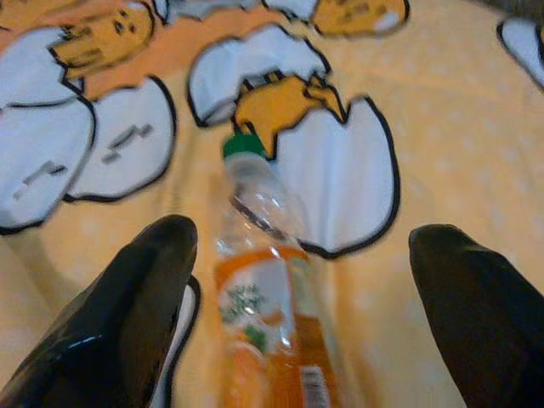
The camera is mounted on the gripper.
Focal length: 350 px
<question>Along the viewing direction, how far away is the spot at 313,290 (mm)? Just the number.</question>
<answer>183</answer>
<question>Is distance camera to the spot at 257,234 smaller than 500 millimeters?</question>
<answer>Yes.</answer>
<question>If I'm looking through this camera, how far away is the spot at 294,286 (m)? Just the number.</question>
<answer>0.168</answer>
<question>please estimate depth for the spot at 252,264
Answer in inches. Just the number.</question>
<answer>6.9</answer>
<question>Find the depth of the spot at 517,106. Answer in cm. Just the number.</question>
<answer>27.1</answer>
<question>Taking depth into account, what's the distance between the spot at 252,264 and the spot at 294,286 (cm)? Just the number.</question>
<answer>2.4</answer>
